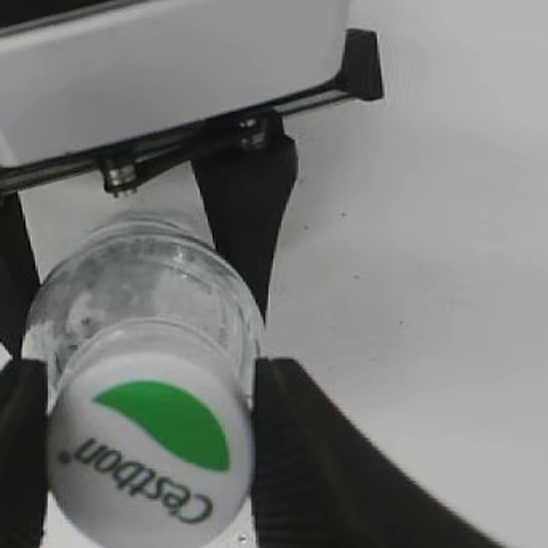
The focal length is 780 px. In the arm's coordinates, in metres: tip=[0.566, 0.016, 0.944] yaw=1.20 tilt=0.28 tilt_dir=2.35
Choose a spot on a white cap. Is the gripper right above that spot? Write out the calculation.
White cap: at (150, 432)
Where the gripper would land: (152, 419)
Error right in the image ≈ -0.002 m
Error up in the image ≈ 0.002 m
Image right, in the arm's axes = (cos(yaw), sin(yaw)) = (cos(1.20), sin(1.20)) = (0.362, 0.932)
Image up, in the arm's axes = (-sin(yaw), cos(yaw)) = (-0.932, 0.362)
Move = error right × image right + error up × image up = -0.002 × (0.362, 0.932) + 0.002 × (-0.932, 0.362) = (-0.003, -0.001) m
Goal = tip + move = (0.566, 0.016) + (-0.003, -0.001) = (0.563, 0.015) m
Length of the move = √((-0.003)² + (-0.001)²) = 0.003 m
Lined up (within 0.02 m)? 0.003 < 0.02, so yes
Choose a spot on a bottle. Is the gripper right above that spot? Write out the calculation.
Bottle: at (144, 325)
Where the gripper would land: (152, 419)
Error right in the image ≈ -0.001 m
Error up in the image ≈ 0.014 m
Image right, in the arm's axes = (cos(yaw), sin(yaw)) = (cos(1.20), sin(1.20)) = (0.362, 0.932)
Image up, in the arm's axes = (-sin(yaw), cos(yaw)) = (-0.932, 0.362)
Move = error right × image right + error up × image up = -0.001 × (0.362, 0.932) + 0.014 × (-0.932, 0.362) = (-0.013, 0.004) m
Goal = tip + move = (0.566, 0.016) + (-0.013, 0.004) = (0.553, 0.020) m
Length of the move = √((-0.013)² + 0.004²) = 0.014 m
Lined up (within 0.02 m)? 0.014 < 0.02, so yes
